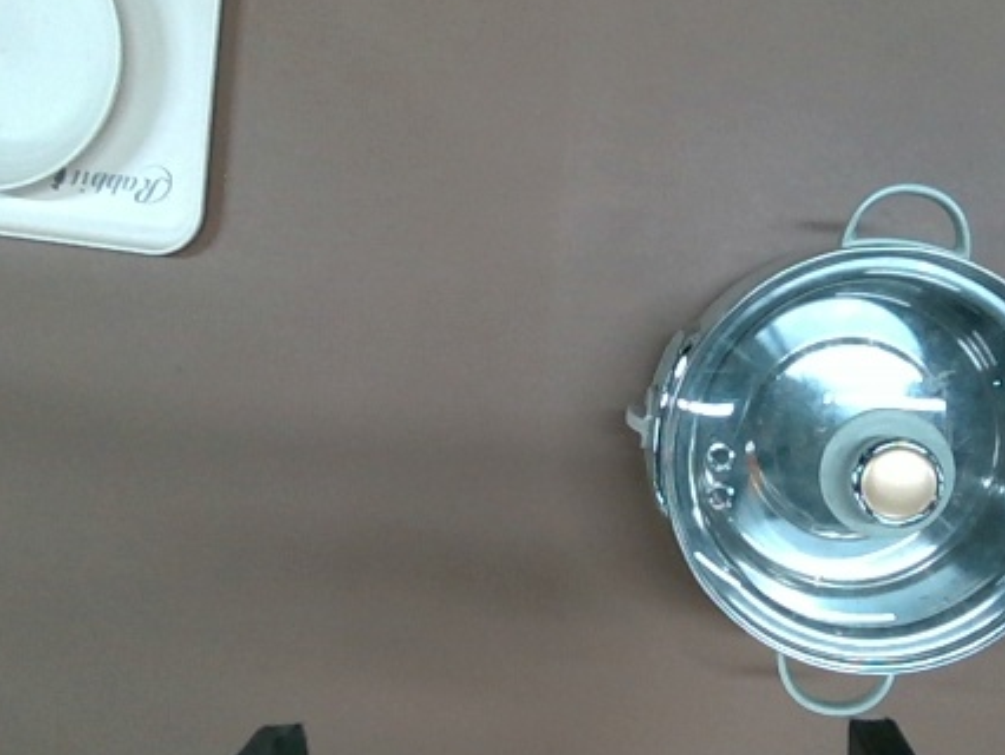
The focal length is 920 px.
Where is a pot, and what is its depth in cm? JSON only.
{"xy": [866, 430], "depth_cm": 46.8}
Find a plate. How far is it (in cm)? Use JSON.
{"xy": [3, 100], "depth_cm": 64.1}
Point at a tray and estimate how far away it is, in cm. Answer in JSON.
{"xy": [133, 189], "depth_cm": 64.3}
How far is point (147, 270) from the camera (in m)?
0.65
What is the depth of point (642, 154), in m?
0.63
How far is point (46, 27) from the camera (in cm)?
63.5
